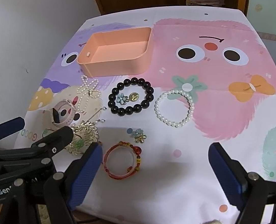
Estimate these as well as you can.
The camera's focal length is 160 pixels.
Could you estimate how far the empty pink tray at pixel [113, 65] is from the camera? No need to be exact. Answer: 32 cm
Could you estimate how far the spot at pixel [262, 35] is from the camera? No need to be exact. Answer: 71 cm
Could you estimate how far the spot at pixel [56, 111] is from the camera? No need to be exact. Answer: 33 cm
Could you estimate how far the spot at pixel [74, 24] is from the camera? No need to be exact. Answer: 110 cm
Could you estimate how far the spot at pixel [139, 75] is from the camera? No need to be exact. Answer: 33 cm
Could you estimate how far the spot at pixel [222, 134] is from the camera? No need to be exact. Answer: 22 cm
